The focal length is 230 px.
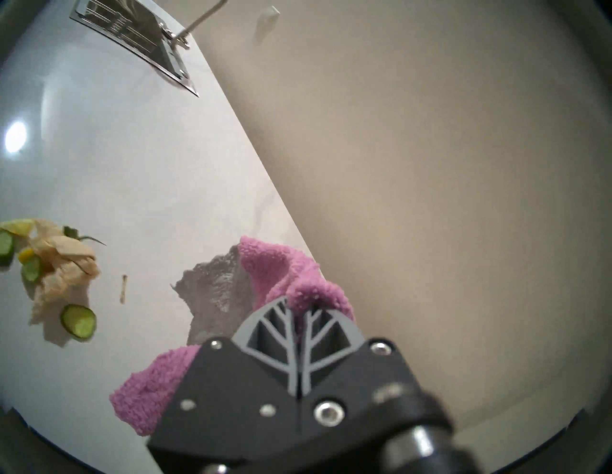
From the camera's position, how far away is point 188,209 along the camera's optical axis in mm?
367

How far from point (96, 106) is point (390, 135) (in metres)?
0.90

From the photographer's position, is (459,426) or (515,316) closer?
(515,316)

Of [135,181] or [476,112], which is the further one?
[476,112]

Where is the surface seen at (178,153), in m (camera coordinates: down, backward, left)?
(-0.155, -0.424, 0.237)

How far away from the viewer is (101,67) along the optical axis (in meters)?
0.32

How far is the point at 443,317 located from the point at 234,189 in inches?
34.52

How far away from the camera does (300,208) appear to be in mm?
992

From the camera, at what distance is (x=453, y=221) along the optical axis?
2.684 ft

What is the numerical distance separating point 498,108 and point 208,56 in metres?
1.40

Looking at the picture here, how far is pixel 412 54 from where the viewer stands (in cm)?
82.0

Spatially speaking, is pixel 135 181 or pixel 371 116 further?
pixel 371 116

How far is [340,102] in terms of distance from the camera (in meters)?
0.92

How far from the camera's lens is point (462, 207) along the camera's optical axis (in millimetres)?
806

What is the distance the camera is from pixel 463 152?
0.79m

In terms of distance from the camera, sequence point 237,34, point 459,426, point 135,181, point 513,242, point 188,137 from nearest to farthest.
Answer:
1. point 135,181
2. point 188,137
3. point 513,242
4. point 459,426
5. point 237,34

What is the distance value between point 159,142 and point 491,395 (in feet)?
4.62

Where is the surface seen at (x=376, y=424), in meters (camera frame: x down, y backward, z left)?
(0.039, -0.042, -0.015)

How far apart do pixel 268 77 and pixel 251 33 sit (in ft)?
1.03

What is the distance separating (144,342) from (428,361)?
1.02m

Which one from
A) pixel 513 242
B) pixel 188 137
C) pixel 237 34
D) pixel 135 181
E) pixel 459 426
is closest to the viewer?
pixel 135 181

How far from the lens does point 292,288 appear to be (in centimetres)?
9.8

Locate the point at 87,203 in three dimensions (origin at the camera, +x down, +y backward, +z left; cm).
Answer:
(-3.2, -21.5, 23.1)
